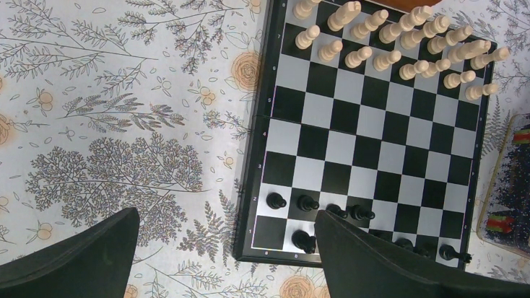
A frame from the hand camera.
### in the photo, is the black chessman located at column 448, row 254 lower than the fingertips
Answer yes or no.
Yes

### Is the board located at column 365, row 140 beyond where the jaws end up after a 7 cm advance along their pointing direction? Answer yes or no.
Yes

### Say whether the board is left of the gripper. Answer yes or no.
No

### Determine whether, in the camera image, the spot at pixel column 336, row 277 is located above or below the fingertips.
Below

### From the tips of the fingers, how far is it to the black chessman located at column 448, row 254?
32.0 cm

